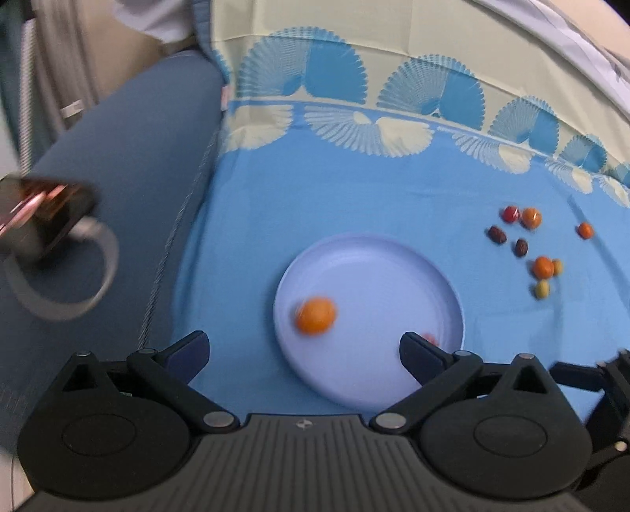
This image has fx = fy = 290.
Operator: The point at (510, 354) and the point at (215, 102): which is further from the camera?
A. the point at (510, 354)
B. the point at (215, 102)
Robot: B.
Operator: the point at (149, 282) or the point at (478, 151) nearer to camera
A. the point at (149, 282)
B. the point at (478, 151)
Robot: A.
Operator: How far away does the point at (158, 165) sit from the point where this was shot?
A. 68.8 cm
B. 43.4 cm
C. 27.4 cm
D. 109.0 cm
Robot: C.
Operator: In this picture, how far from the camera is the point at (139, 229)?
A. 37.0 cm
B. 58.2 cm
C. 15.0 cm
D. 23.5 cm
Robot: D.
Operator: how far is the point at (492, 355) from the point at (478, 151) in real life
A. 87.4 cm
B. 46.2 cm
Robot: B.
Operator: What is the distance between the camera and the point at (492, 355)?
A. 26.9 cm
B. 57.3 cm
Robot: A.
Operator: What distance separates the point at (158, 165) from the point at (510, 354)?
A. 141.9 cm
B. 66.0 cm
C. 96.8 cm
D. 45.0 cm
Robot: D.
